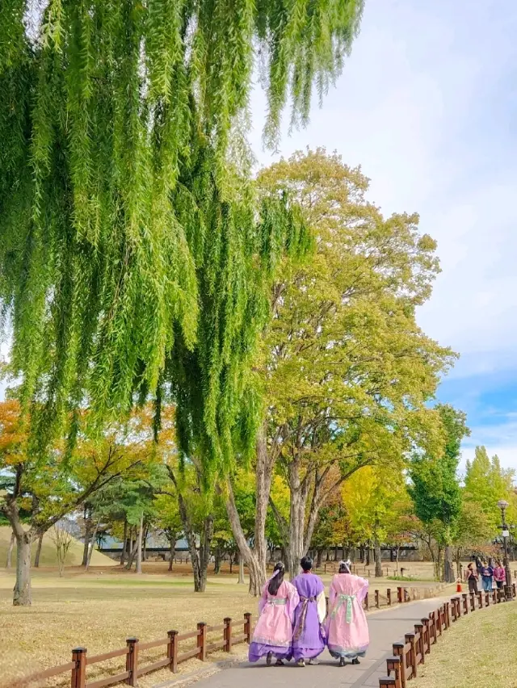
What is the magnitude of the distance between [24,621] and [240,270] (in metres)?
11.0

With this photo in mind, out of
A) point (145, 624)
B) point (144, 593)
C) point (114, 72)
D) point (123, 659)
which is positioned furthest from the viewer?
point (144, 593)

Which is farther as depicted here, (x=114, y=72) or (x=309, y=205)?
(x=309, y=205)

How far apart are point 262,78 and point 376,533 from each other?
151ft

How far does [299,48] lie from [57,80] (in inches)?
88.2

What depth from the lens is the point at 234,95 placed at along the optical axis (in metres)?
5.65

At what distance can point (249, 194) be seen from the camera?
7191mm

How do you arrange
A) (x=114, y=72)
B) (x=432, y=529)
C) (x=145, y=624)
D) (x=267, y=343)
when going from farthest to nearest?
1. (x=432, y=529)
2. (x=267, y=343)
3. (x=145, y=624)
4. (x=114, y=72)

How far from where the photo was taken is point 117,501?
182ft

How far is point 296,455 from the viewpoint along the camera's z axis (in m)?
25.9

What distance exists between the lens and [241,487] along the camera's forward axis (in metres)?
21.8

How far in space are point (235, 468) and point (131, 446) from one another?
614 inches

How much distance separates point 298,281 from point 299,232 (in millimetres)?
13741

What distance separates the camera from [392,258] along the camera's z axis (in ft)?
81.9

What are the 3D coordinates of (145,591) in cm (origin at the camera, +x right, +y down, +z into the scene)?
(-541, 1188, 3177)

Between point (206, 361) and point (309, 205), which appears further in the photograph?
point (309, 205)

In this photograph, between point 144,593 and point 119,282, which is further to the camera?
point 144,593

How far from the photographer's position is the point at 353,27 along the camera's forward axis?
685cm

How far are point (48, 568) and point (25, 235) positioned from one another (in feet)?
194

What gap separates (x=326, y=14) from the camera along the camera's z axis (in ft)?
20.3

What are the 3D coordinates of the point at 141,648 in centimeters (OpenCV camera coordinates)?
(-161, 420, 911)

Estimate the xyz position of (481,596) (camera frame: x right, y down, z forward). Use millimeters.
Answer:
(7662, 8691, 22797)

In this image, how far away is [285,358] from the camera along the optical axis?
22375 mm
